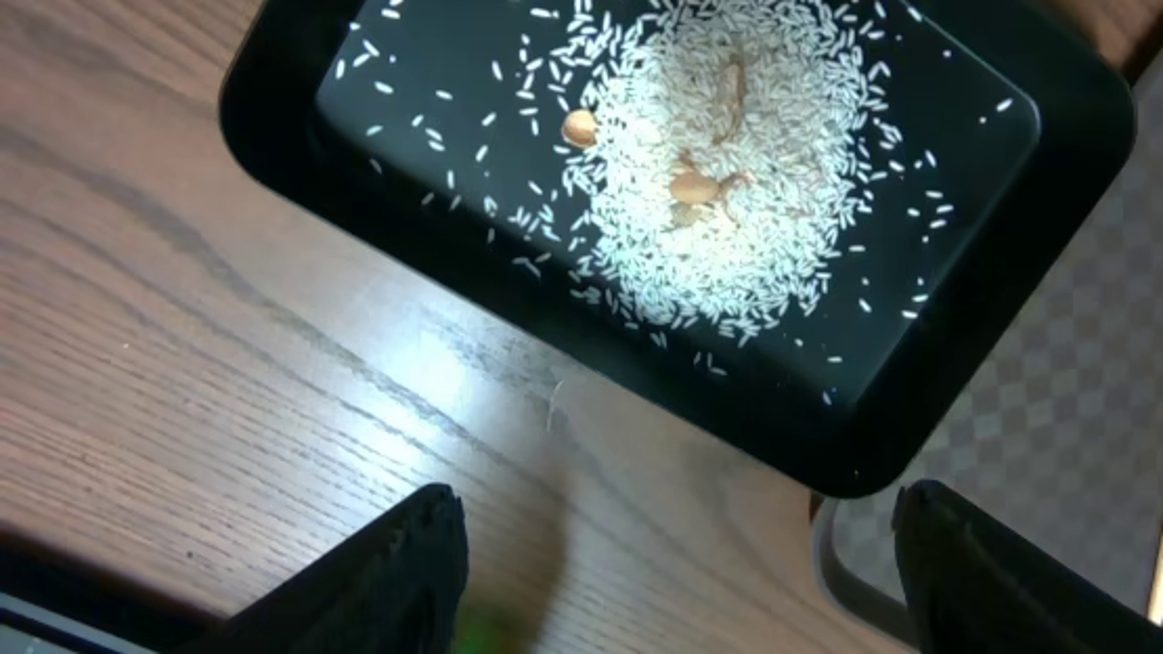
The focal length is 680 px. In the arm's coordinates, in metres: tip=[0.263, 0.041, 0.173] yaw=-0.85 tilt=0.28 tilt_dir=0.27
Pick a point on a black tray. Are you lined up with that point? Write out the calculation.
Black tray: pixel (1032, 160)
Going straight down, the gripper lands at: (615, 271)
Offset right in the picture ~ 0.172 m
Offset up in the picture ~ 0.046 m
Picture right, in the arm's axes = (cos(yaw), sin(yaw)) = (cos(-0.85), sin(-0.85)) = (0.660, -0.751)
Picture up, in the arm's axes = (-sin(yaw), cos(yaw)) = (0.751, 0.660)
Move = offset right * picture right + offset up * picture up = 0.172 * (0.660, -0.751) + 0.046 * (0.751, 0.660) = (0.148, -0.099) m
Target = tip + move = (0.263, 0.041) + (0.148, -0.099) = (0.411, -0.058) m
Distance to move = sqrt(0.148**2 + (-0.099)**2) = 0.178 m
Lined up (within 0.02 m)? 0.178 >= 0.02, so no
